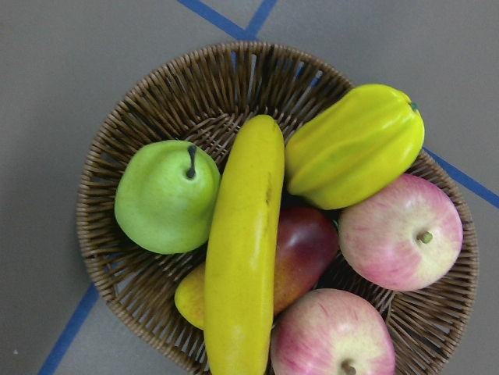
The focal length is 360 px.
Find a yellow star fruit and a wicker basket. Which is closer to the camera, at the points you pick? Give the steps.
Yellow star fruit: at (355, 144), depth ≈ 20.8 cm
Wicker basket: at (140, 102), depth ≈ 24.2 cm
Depths: 20.8 < 24.2
Answer: yellow star fruit
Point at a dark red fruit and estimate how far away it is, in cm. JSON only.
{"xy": [304, 246], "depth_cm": 22.8}
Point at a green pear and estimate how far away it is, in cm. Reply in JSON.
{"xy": [164, 195], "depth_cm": 20.1}
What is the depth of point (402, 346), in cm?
26.9
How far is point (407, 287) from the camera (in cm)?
22.9
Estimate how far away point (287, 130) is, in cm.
28.0
